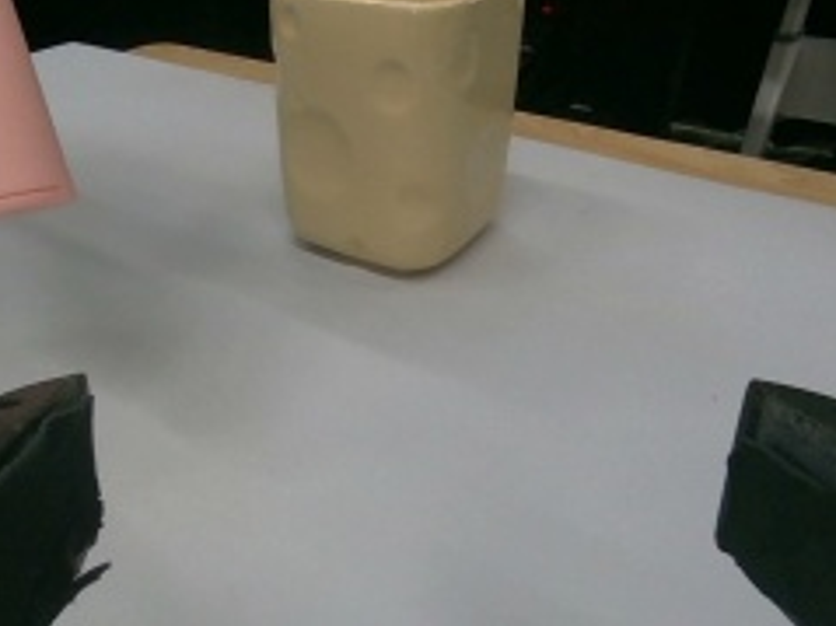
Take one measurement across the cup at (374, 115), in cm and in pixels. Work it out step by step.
True span ≈ 9.7 cm
Endpoints: (278, 115), (508, 115)
Span in pixels = 508 − 278 = 230 px
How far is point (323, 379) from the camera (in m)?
0.277
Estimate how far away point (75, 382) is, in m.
0.088
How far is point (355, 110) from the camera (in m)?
0.290
